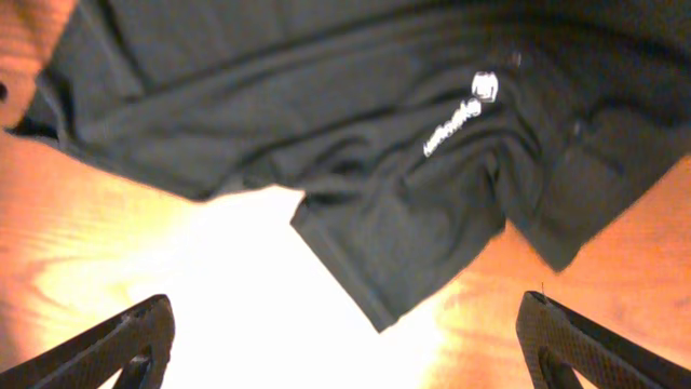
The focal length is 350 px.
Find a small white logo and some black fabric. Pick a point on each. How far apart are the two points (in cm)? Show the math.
Small white logo: at (486, 82), depth ≈ 31.0 cm
Black fabric: at (214, 97), depth ≈ 33.4 cm
Offset in the image plane ≈ 25.0 cm
Depth offset = 33.4 − 31.0 = 2.4 cm
Straight-line distance = √(offset in the image plane² + depth offset²) = √(25.0² + 2.4²) = 25.1 cm
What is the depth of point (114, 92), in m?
0.342
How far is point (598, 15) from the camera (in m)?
0.293
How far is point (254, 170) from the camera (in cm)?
34.1
